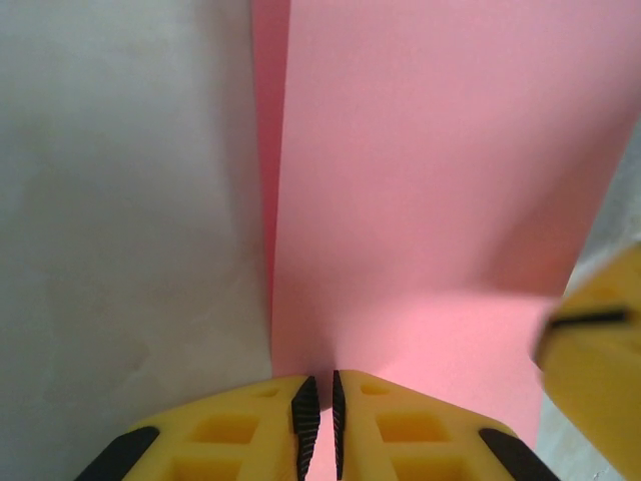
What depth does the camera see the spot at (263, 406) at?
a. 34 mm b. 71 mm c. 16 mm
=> b
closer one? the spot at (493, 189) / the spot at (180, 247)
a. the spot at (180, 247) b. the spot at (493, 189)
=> a
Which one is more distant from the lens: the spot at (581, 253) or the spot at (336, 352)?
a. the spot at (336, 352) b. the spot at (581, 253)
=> b
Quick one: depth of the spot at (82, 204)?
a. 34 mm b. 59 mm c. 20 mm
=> b
